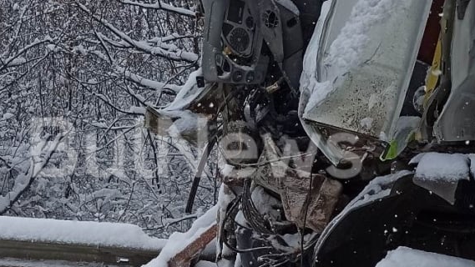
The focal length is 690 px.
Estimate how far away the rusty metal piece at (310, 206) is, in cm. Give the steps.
Opposite edges: (279, 192), (341, 192)
True size: about 29.4 cm
Apparent size = 341 - 279 = 62 px
Distance = focal length * true size / apparent size = 690 * 29.4 / 62 = 327.2 cm
